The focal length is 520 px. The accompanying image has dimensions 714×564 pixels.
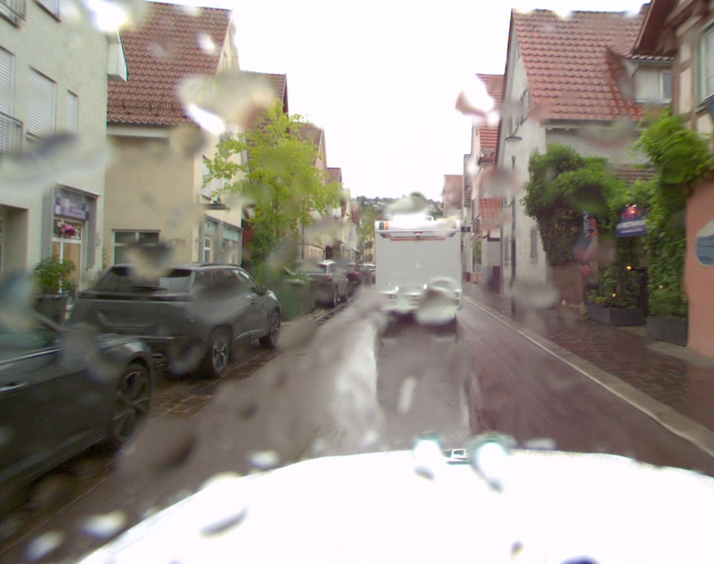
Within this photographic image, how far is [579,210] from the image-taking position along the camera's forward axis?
11.7 m

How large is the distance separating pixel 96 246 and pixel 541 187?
11237mm

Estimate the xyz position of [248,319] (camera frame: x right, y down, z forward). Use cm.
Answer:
(-161, 57, 875)

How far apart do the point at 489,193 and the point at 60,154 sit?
22.4 metres

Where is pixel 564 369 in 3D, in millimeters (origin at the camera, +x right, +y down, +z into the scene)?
(2965, 1234, 6923)

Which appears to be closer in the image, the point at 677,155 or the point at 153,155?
the point at 677,155

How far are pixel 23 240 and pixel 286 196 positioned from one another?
222 inches

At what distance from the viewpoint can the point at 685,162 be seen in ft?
23.3

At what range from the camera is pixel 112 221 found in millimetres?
18531

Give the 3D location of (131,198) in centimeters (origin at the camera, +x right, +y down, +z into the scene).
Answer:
(-711, -276, 1862)

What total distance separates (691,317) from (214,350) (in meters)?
7.19

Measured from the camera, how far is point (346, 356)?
30.1 feet

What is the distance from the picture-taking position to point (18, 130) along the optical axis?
35.8 ft

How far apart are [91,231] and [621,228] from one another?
486 inches

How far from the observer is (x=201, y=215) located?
63.8 feet

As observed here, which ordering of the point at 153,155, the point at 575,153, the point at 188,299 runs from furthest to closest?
the point at 153,155 > the point at 575,153 > the point at 188,299

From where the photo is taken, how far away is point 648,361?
679 centimetres

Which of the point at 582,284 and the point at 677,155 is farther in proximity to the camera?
the point at 582,284

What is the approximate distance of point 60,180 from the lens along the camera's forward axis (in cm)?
1254

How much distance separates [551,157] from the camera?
42.3 ft

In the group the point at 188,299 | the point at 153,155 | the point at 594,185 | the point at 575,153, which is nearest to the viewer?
the point at 188,299

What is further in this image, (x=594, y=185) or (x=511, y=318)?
(x=511, y=318)

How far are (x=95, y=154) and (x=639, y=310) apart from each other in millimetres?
13577
